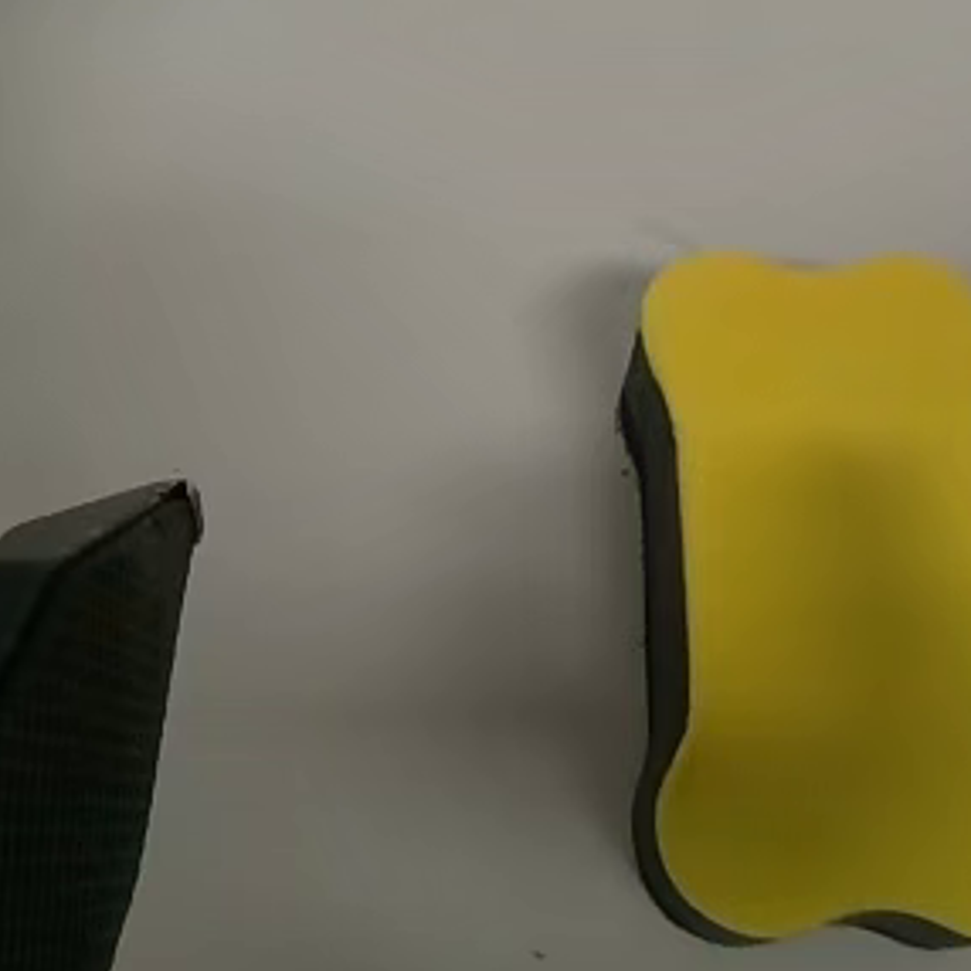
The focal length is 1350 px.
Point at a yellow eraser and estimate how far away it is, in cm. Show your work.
Pixel: (850, 592)
Endpoints: (838, 265), (860, 923)
Apparent size = √((860 − 838)² + (923 − 265)²) = 658 px
Physical size ≈ 6.9 cm
Distance from the camera = focal length × physical size ÷ apparent size = 1350 × 6.9 ÷ 658 = 14.2 cm
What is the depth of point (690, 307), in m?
0.15
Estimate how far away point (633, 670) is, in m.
0.15
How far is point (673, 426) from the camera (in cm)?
14.1
